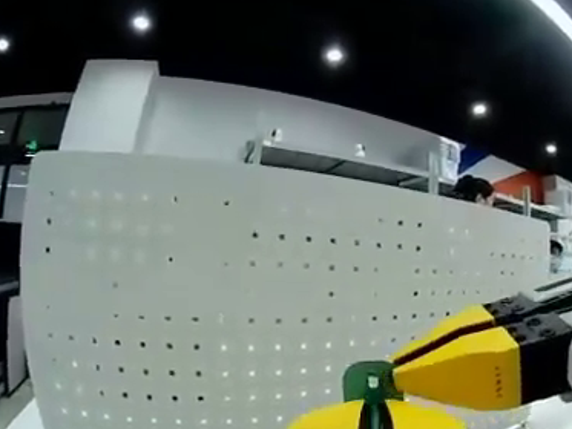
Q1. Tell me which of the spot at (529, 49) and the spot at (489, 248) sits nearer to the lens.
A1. spot at (489, 248)

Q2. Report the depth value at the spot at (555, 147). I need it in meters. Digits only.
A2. 3.28

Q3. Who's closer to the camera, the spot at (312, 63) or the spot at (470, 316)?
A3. spot at (470, 316)

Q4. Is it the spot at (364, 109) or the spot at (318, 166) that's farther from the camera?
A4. spot at (364, 109)

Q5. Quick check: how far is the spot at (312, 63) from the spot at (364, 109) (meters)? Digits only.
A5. 0.78

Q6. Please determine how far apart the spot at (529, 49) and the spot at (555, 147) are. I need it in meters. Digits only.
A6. 2.15

